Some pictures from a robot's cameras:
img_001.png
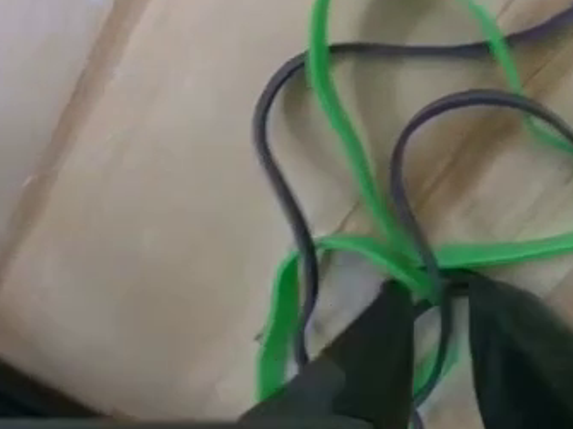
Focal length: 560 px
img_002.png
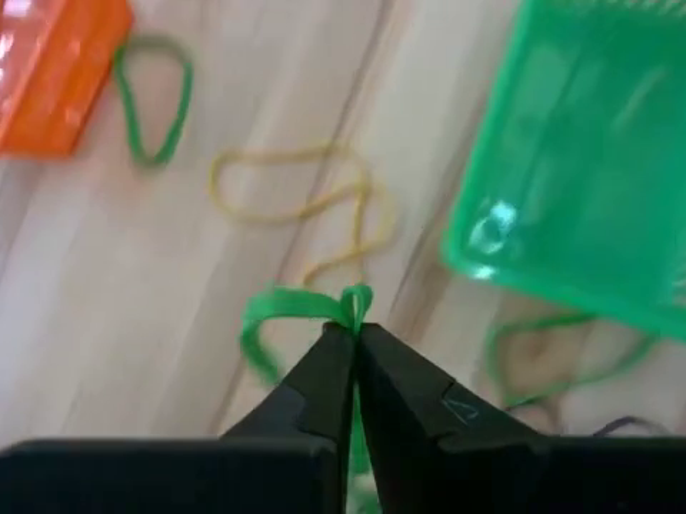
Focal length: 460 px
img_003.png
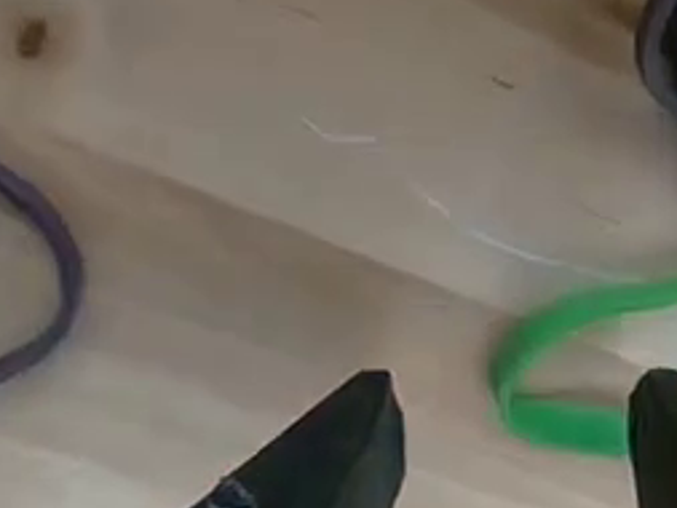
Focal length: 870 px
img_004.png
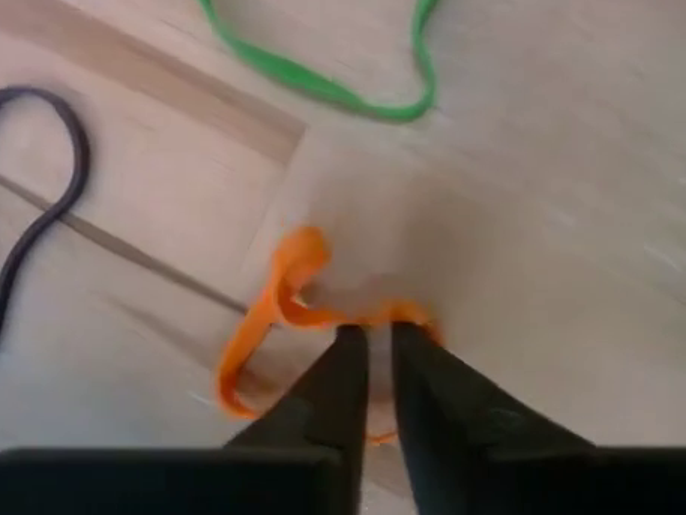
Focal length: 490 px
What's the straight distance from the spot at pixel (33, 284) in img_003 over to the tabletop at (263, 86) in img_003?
The tabletop at (263, 86) in img_003 lies at a distance from the spot at pixel (33, 284) in img_003 of about 40 mm.
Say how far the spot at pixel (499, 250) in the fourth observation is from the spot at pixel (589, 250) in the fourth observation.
A straight line from the spot at pixel (499, 250) in the fourth observation to the spot at pixel (589, 250) in the fourth observation would be 18 mm long.
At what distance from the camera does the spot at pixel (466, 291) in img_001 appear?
The z-distance from the camera to the spot at pixel (466, 291) in img_001 is 111 mm.
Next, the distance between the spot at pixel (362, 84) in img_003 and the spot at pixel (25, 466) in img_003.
The direct distance between the spot at pixel (362, 84) in img_003 and the spot at pixel (25, 466) in img_003 works out to 73 mm.
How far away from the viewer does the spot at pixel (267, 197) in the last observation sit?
The spot at pixel (267, 197) in the last observation is at a depth of 108 mm.
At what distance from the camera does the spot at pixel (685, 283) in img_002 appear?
The spot at pixel (685, 283) in img_002 has a depth from the camera of 202 mm.
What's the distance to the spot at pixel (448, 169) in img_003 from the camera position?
The depth of the spot at pixel (448, 169) in img_003 is 107 mm.
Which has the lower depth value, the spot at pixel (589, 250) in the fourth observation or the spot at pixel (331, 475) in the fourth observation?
Of the spot at pixel (589, 250) in the fourth observation and the spot at pixel (331, 475) in the fourth observation, the camera is closer to the spot at pixel (331, 475) in the fourth observation.
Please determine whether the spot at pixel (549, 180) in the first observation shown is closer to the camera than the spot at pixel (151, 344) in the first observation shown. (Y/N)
Y
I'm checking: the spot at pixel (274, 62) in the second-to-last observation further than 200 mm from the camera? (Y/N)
N
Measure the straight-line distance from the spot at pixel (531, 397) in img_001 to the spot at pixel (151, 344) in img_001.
The actual distance between the spot at pixel (531, 397) in img_001 and the spot at pixel (151, 344) in img_001 is close to 95 mm.
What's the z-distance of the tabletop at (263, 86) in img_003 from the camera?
Along the camera's viewing axis, the tabletop at (263, 86) in img_003 is 103 mm out.
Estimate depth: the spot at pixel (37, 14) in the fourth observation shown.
The depth of the spot at pixel (37, 14) in the fourth observation shown is 110 mm.
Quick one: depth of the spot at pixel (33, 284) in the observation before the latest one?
The scene depth at the spot at pixel (33, 284) in the observation before the latest one is 115 mm.
